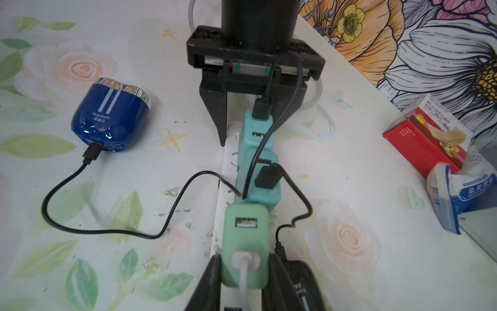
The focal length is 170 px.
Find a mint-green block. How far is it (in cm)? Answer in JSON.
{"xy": [240, 239], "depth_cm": 8.0}
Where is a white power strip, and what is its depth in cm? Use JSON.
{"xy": [230, 294], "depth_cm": 6.8}
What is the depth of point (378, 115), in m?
0.34
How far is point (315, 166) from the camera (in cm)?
24.6
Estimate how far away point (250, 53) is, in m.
0.12
